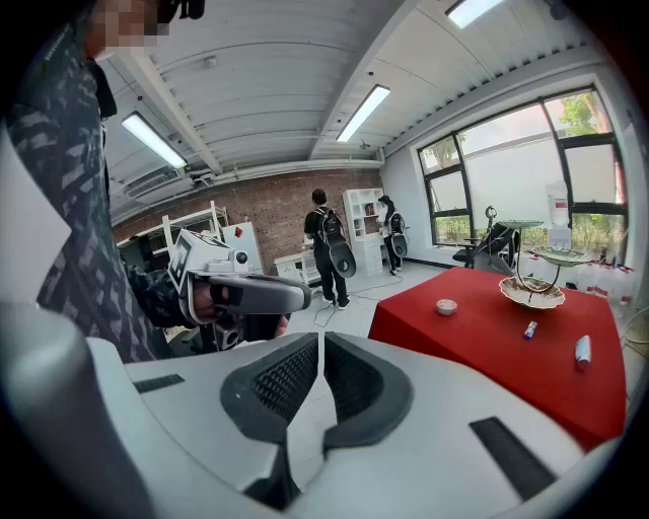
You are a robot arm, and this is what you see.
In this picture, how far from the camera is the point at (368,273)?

Roughly 10.8 ft from the viewpoint.

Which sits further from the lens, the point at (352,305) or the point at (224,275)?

The point at (352,305) sits farther back.

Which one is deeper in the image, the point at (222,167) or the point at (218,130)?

The point at (222,167) sits farther back.

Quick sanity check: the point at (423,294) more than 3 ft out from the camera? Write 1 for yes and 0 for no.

0

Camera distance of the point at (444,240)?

9.5 ft or so.

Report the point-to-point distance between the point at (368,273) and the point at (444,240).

6.3 ft

